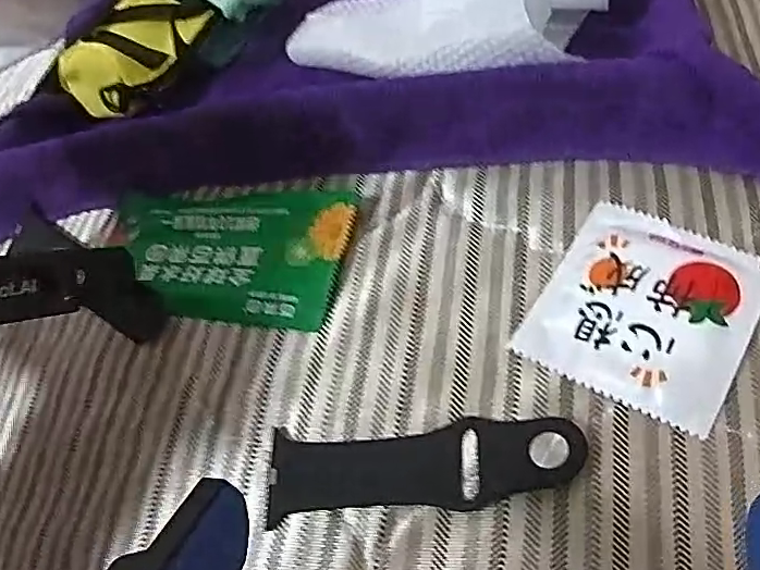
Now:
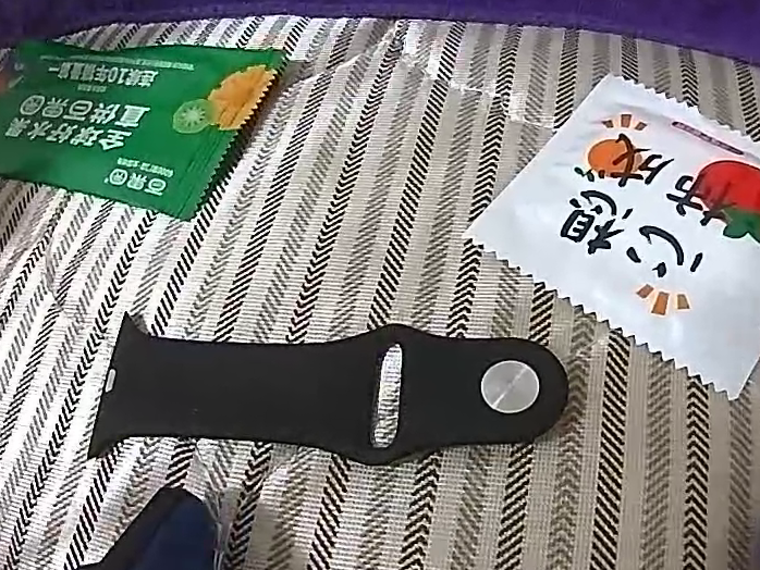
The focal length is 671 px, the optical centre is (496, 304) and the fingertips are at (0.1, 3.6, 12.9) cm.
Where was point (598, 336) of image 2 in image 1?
[606, 407]
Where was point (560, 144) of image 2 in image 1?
[568, 266]
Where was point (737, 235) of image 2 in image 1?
[699, 321]
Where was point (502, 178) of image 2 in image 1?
[530, 298]
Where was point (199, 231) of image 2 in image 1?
[316, 360]
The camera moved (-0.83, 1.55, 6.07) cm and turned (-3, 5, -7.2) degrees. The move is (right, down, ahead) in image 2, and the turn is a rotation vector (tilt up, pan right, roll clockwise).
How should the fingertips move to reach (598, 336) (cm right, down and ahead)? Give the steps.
Same point in image 1: (606, 407)
Lens distortion: small
Corrected for the turn = (606, 407) rotated by (3, -5, 7.2) degrees = (535, 380)
Parallax in x = 535 - 598 = -63 px
Pixels from centre = 535 - 496 = 39 px
Depth = (focal length · move right - pixels from centre · move ahead) / parallax = (671 · (-0.83) - 39 · 6.07) / (-63) = (-556.93 - 236.73) / (-63) = -793.66 / (-63) = 12.6 cm
Right of the camera = (x - centre x) · depth / focal length = (598 - 496) · 12.6 / 671 = 1.9 cm
Down from the camera = (y - centre y) · depth / focal length = (336 - 304) · 12.6 / 671 = 0.6 cm
From the fingertips = (right, down, depth) - fingertips = (1.9, 0.6, 12.6) - (0.1, 3.6, 12.9) = (1.8, -3.0, -0.3) cm
Between the fingers? no
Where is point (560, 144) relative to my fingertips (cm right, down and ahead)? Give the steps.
Same point in image 1: (568, 266)
Lens distortion: small
Corrected for the turn = (568, 266) rotated by (3, -5, 7.2) degrees = (516, 237)
Parallax in y = 237 - 144 = 93 px
Pixels from centre = 237 - 304 = -67 px
Depth = (focal length · move down - pixels from centre · move ahead) / parallax = (671 · 1.55 - (-67) · 6.07) / 93 = (1040.05 - (-406.69)) / 93 = 1446.74 / 93 = 15.6 cm
Right of the camera = (x - centre x) · depth / focal length = (560 - 496) · 15.6 / 671 = 1.5 cm
Down from the camera = (y - centre y) · depth / focal length = (144 - 304) · 15.6 / 671 = -3.7 cm
From the fingertips = (right, down, depth) - fingertips = (1.5, -3.7, 15.6) - (0.1, 3.6, 12.9) = (1.4, -7.3, 2.7) cm
Between the fingers? no
